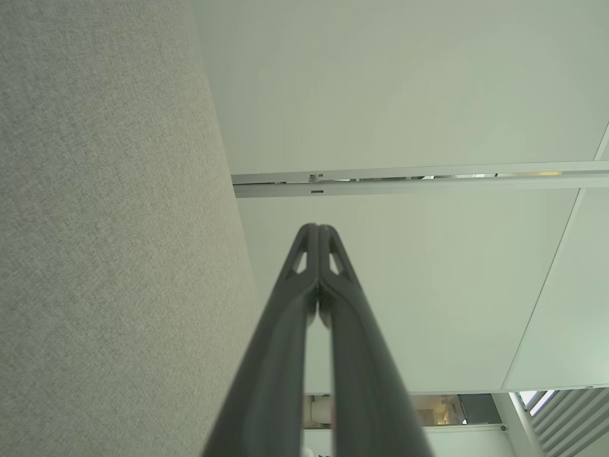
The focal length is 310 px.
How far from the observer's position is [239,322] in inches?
18.96

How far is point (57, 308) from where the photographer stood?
6.74 inches

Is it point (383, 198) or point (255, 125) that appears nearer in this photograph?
point (255, 125)

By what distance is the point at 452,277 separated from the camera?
39.06 inches

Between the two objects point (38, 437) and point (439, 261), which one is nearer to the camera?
point (38, 437)

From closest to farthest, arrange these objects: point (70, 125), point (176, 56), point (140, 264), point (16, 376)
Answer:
point (16, 376)
point (70, 125)
point (140, 264)
point (176, 56)

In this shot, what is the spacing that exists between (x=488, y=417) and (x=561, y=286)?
2.331 metres

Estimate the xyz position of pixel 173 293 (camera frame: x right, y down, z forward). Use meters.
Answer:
(-0.121, 0.060, 0.287)

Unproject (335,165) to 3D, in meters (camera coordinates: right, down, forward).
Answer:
(0.087, -0.171, 0.833)

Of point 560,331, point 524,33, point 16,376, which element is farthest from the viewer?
point 560,331

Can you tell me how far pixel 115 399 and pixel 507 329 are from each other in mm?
1253

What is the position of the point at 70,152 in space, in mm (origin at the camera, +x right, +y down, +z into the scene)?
(-137, -45, 176)

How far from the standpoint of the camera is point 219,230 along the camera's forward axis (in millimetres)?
407

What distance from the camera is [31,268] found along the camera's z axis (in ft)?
0.512

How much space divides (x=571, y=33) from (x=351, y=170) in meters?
0.567

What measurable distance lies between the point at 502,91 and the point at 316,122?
44.3 centimetres

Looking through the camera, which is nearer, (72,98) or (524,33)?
(72,98)

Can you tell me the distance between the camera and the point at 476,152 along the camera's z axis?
0.782 meters

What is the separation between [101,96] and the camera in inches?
7.83

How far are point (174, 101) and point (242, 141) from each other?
0.526 m

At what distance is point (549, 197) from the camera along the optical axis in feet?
2.732

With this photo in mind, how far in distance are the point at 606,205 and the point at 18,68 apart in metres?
1.211

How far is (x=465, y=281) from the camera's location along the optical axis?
0.999 metres
